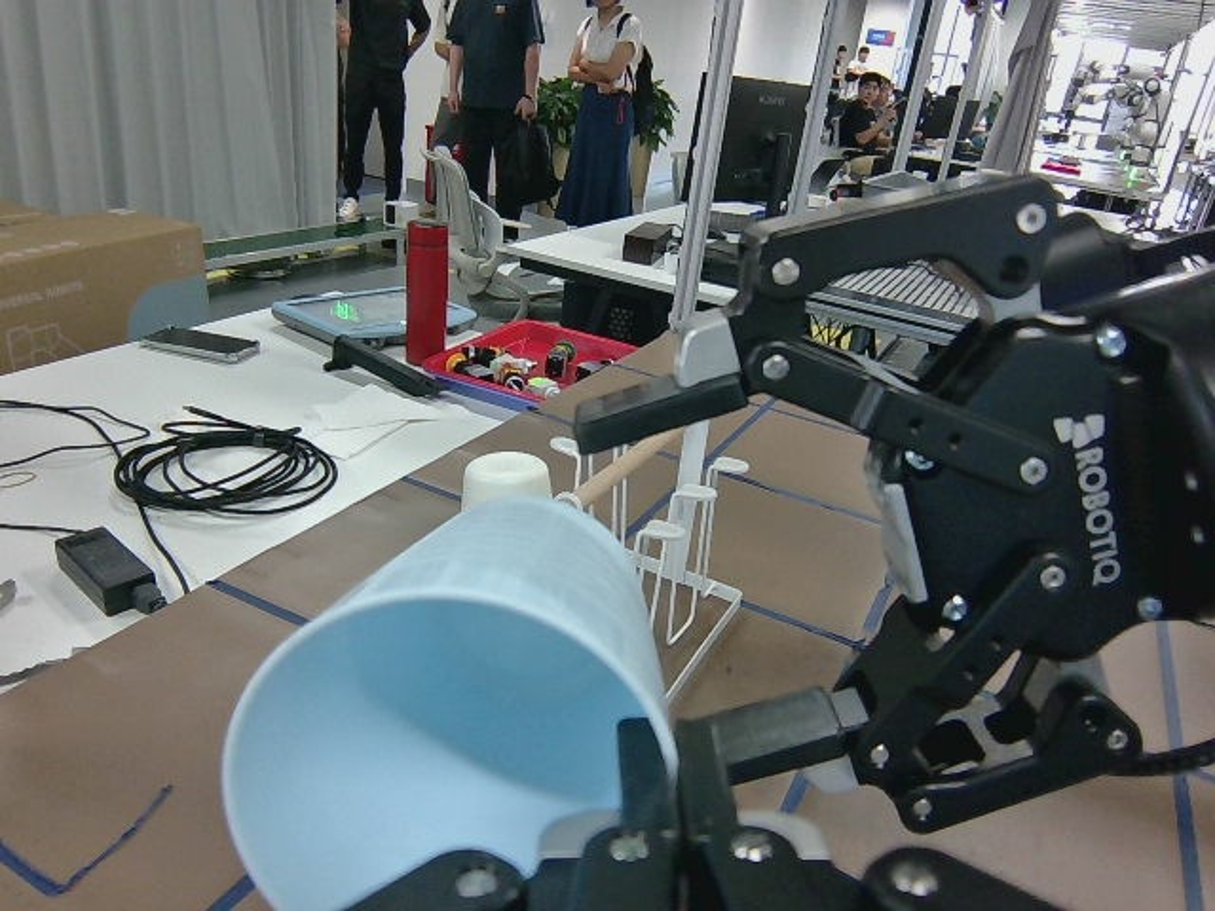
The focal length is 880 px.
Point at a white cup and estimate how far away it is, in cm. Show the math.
Position in the image: (496, 475)
Edges: (464, 483), (547, 472)
Size in pixels = √((547 − 464)² + (483 − 472)²) = 84 px
Physical size ≈ 5.7 cm
Depth = focal length × physical size ÷ size in pixels = 880 × 5.7 ÷ 84 = 59.7 cm
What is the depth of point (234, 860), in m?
0.488
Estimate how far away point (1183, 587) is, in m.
0.181
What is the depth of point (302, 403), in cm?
122.5
